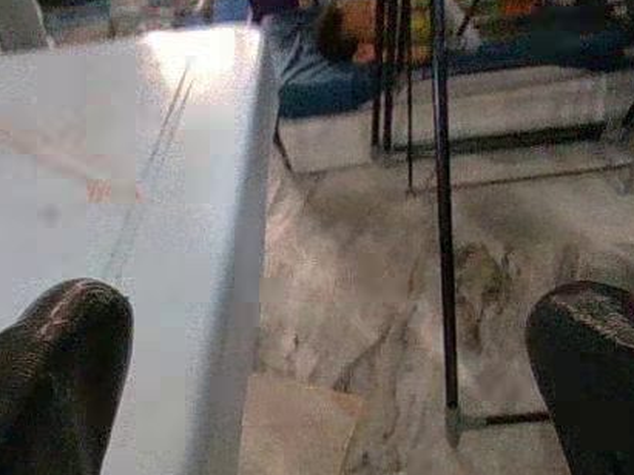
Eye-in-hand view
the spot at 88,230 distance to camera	252 millimeters.
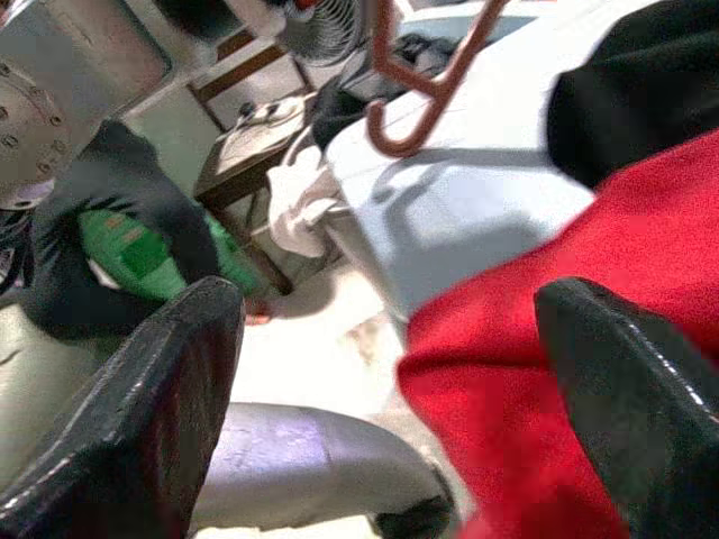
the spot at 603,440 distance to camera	79 millimeters.
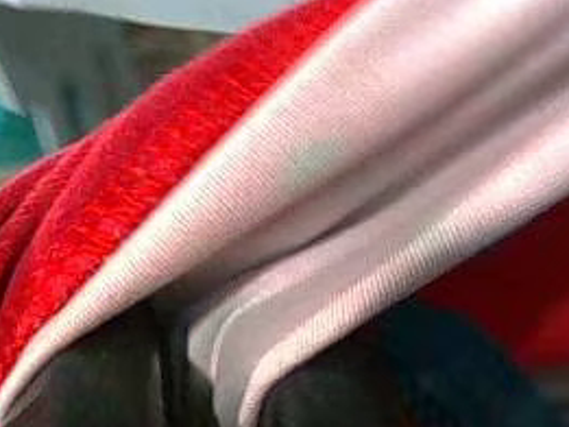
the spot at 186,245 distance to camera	75 millimeters.
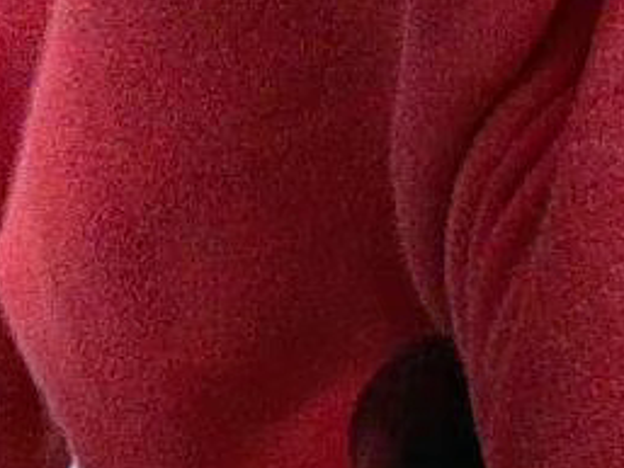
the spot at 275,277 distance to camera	102 millimeters.
